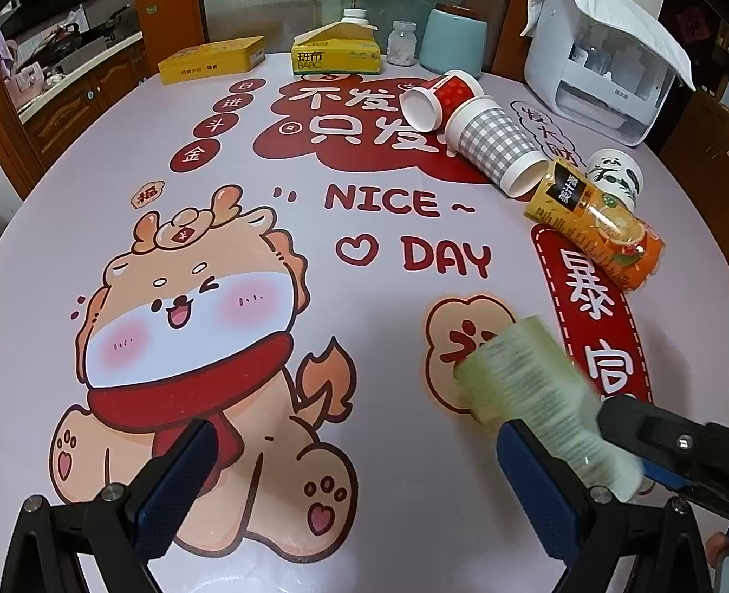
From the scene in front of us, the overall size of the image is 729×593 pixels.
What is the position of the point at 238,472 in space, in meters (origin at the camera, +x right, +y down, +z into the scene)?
(-0.067, 0.092, 0.149)

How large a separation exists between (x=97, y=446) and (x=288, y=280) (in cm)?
17.1

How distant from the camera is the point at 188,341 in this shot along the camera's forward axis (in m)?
0.188

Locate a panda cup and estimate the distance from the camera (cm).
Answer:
(618, 175), 25.2 cm

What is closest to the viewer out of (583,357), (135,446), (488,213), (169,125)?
(135,446)

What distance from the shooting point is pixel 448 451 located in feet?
0.540

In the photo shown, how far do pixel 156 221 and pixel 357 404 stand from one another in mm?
227

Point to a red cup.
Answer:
[442, 102]

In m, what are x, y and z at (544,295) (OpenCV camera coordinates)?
(0.138, -0.004, 0.230)

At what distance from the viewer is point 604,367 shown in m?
0.200

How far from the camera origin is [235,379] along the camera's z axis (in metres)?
0.178

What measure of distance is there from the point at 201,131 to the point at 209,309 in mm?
262

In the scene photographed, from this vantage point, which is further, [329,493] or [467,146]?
[467,146]

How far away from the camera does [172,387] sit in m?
0.170

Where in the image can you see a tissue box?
[335,53]

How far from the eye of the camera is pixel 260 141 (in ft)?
1.031

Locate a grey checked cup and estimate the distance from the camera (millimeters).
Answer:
[496,146], 260 millimeters

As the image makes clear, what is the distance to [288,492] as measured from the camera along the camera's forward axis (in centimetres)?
14.6

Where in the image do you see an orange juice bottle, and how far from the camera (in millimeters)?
(599, 227), 220 millimeters

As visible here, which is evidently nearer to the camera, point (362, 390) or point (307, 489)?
point (307, 489)

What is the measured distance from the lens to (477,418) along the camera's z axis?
6.86 inches

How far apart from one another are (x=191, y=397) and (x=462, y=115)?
1.038 feet
